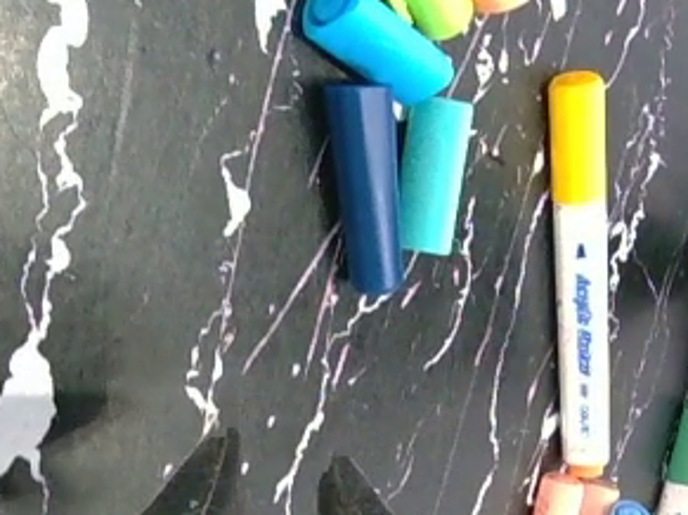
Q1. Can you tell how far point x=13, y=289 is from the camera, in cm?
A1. roughly 13.2 cm

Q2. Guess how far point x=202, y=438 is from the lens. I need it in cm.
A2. roughly 16.7 cm

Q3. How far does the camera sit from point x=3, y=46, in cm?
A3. roughly 12.4 cm

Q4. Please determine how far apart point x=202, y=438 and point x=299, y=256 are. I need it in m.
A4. roughly 0.038 m

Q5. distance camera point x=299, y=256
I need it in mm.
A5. roughly 176 mm

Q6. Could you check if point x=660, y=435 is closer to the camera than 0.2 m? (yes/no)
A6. no

